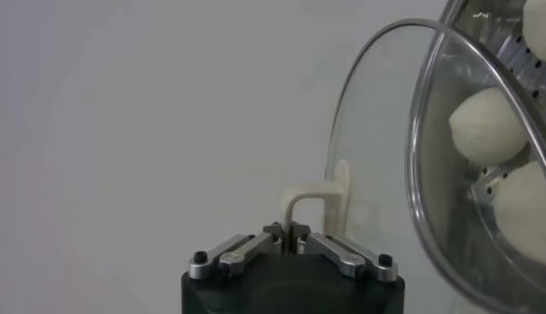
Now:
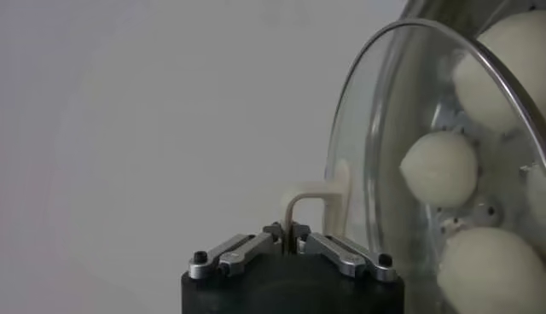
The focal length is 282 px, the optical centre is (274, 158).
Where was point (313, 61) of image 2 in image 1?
[358, 43]
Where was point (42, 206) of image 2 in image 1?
[78, 158]
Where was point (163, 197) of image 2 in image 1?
[194, 162]
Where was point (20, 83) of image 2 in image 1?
[82, 38]
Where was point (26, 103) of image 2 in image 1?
[84, 58]
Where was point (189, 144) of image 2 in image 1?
[228, 112]
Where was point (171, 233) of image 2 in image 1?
[196, 199]
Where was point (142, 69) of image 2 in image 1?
[195, 36]
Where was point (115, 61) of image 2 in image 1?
[171, 26]
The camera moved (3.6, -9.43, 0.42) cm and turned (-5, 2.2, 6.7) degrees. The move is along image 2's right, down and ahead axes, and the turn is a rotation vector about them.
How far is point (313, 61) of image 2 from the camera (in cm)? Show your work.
In image 1: (358, 43)
Lens distortion: small
Corrected for the turn = (358, 43) rotated by (5, -2.2, -6.7) degrees = (334, 6)
Disparity in y = 6 - 61 = -55 px
Pixels from centre = 6 - 158 = -152 px
Depth = (focal length · move down - pixels from centre · move ahead) / disparity = (282 · (-9.43) - (-152) · 0.42) / (-55) = (-2659.26 - (-63.84)) / (-55) = -2595.42 / (-55) = 47.2 cm
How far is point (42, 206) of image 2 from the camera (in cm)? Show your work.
In image 1: (78, 158)
Lens distortion: small
Corrected for the turn = (78, 158) rotated by (5, -2.2, -6.7) degrees = (61, 157)
Disparity in y = 157 - 206 = -49 px
Pixels from centre = 157 - 158 = -1 px
Depth = (focal length · move down - pixels from centre · move ahead) / disparity = (282 · (-9.43) - (-1) · 0.42) / (-49) = (-2659.26 - (-0.42)) / (-49) = -2658.84 / (-49) = 54.3 cm
